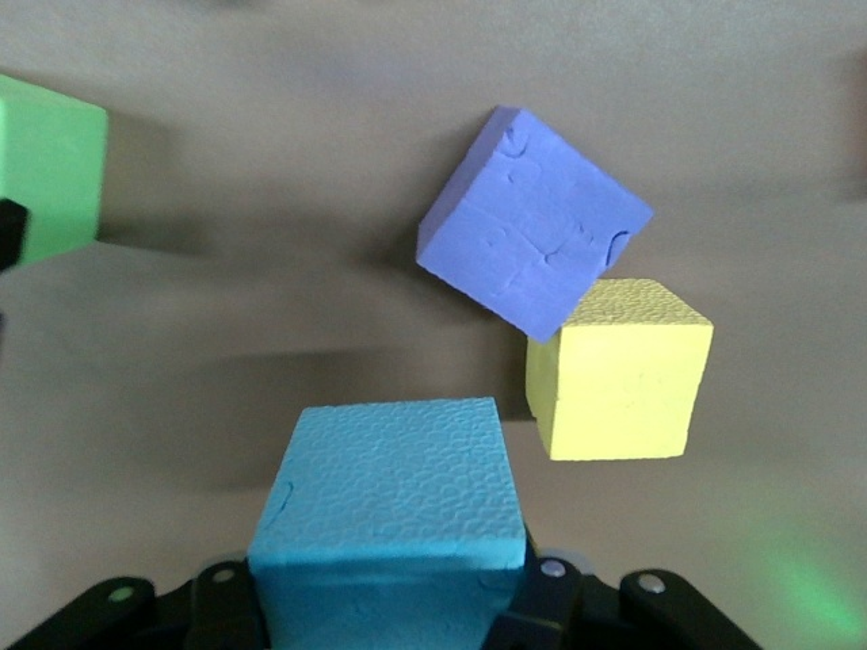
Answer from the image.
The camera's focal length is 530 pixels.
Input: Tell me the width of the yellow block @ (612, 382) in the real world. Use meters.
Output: approximately 0.076 m
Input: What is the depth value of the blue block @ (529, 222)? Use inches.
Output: approximately 7.1 in
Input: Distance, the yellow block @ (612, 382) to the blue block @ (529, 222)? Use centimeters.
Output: approximately 7.4 cm
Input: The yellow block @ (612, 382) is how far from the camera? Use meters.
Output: approximately 0.206 m
